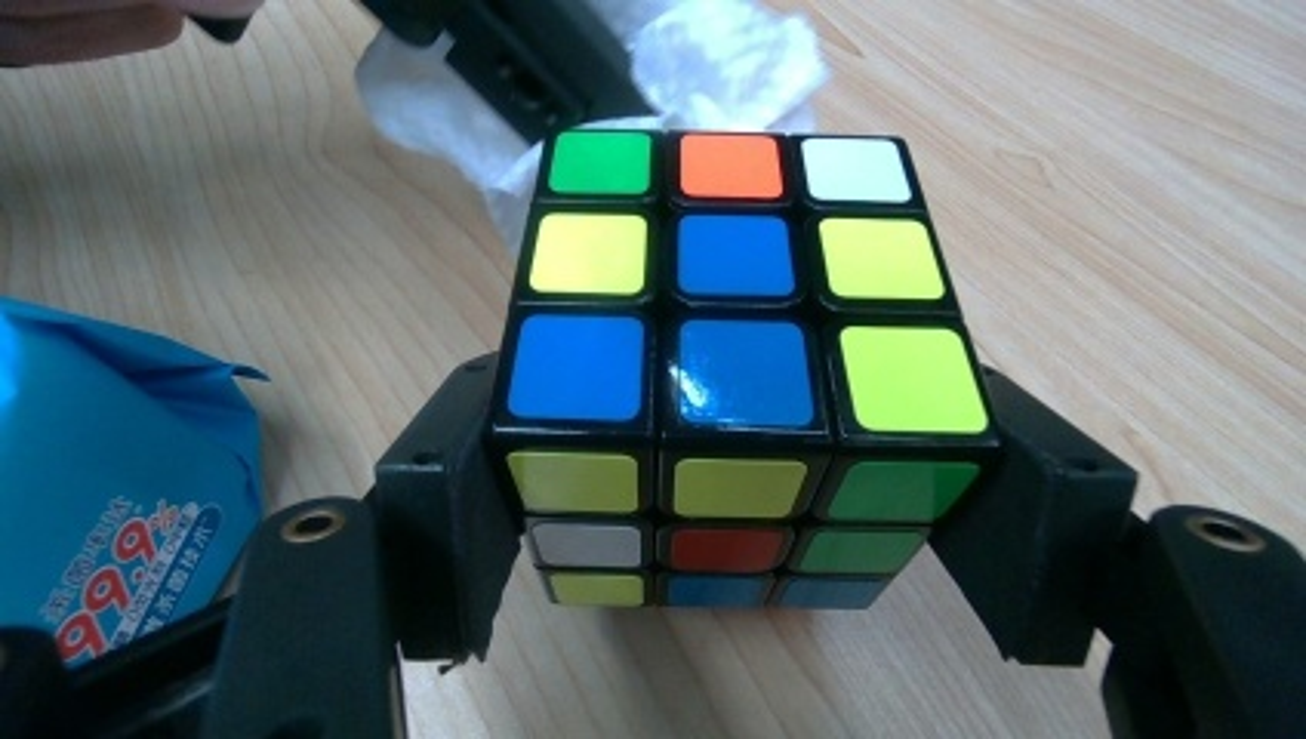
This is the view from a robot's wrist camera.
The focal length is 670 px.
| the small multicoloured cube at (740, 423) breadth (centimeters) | 4.8 |
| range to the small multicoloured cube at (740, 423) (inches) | 2.5 |
